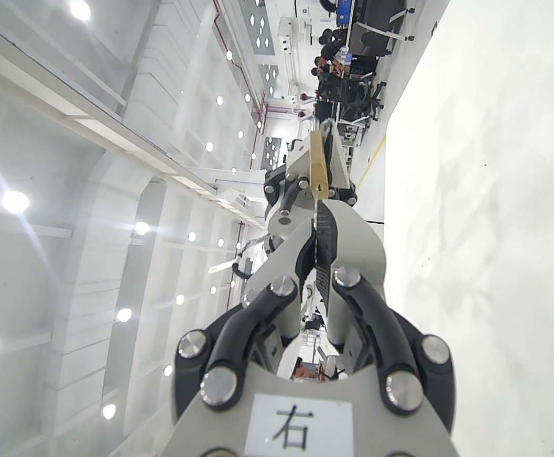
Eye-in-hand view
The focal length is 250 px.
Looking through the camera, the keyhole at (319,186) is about 7 in away.
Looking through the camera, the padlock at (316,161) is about 7 in away.
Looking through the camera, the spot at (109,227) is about 135 in away.
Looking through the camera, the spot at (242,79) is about 225 in away.
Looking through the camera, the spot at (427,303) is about 13 in away.
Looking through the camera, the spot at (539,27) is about 6 in away.
